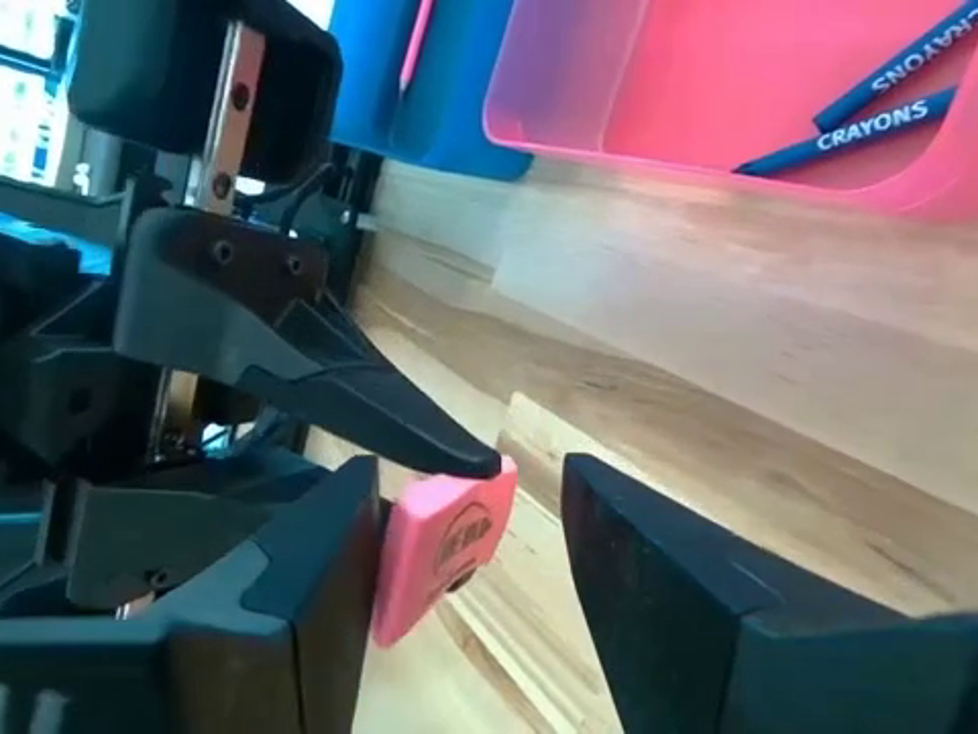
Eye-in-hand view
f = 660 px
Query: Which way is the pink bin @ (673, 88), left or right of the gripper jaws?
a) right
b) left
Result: a
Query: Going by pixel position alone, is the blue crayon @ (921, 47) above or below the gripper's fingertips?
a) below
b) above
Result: b
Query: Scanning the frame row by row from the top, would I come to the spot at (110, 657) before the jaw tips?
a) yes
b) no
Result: b
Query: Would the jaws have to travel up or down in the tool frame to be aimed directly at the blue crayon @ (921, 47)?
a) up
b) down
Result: a
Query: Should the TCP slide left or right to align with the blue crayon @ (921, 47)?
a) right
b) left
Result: a
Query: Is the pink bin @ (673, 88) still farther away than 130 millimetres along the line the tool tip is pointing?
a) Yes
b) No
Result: a
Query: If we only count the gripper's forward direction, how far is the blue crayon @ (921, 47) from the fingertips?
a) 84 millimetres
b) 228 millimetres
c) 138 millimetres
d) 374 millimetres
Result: c
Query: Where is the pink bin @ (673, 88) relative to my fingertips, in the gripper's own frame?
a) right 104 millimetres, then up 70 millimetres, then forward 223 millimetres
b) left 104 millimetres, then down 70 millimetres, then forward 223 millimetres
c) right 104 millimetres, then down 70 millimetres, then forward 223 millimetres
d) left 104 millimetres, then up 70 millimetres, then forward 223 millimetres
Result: a
